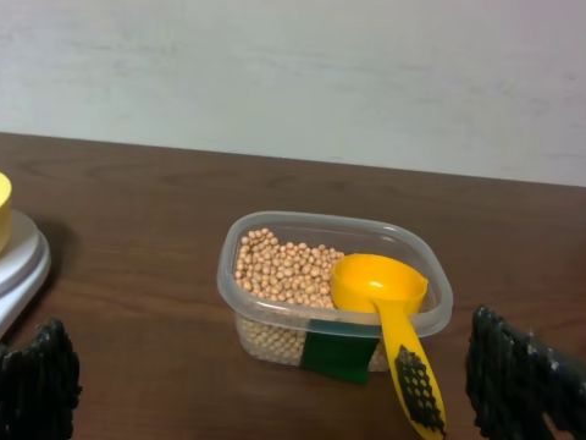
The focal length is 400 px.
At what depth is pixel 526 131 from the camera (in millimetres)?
637

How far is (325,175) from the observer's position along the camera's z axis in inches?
23.61

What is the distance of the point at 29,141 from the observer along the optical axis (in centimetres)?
57.3

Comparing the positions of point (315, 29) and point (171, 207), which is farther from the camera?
point (315, 29)

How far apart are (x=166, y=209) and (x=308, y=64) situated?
11.31 inches

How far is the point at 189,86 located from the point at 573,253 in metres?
0.54

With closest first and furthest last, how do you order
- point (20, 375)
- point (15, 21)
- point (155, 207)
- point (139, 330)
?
point (20, 375) < point (139, 330) < point (155, 207) < point (15, 21)

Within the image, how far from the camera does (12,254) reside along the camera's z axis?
0.29 meters

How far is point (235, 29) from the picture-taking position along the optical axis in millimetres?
529

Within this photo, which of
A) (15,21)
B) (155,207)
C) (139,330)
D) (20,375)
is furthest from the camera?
(15,21)

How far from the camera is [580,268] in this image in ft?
1.56

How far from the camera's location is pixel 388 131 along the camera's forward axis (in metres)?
0.62

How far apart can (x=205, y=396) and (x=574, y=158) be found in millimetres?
685

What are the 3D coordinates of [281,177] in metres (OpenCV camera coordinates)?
(-0.018, -0.061, 0.571)

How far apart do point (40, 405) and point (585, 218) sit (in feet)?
2.29

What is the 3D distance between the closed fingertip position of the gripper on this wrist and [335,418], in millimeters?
198

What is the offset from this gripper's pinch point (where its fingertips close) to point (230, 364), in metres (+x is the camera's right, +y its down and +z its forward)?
(-0.039, 0.072, 0.194)

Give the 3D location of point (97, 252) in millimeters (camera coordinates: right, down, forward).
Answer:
(-193, 32, 375)

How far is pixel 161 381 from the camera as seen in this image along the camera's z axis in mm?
269

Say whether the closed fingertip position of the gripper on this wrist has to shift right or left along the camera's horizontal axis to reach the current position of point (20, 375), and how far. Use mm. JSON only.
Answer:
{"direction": "left", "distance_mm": 44}

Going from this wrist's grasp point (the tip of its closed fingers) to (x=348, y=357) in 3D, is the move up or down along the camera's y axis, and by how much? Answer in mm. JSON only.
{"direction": "down", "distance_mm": 60}

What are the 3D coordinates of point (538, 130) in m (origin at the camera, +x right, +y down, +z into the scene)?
(0.378, -0.139, 0.638)

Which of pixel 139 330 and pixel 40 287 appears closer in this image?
pixel 139 330

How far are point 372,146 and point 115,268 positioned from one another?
1.412 ft

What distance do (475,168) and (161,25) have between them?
525 millimetres

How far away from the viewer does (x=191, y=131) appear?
23.49 inches

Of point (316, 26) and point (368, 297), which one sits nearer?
point (368, 297)
